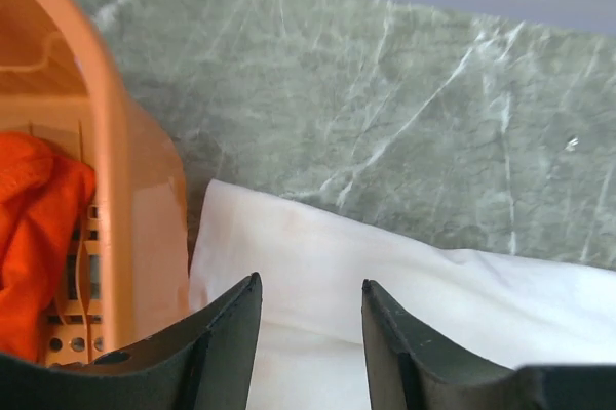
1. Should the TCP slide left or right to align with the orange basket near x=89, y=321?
left
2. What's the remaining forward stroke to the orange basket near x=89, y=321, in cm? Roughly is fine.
5 centimeters
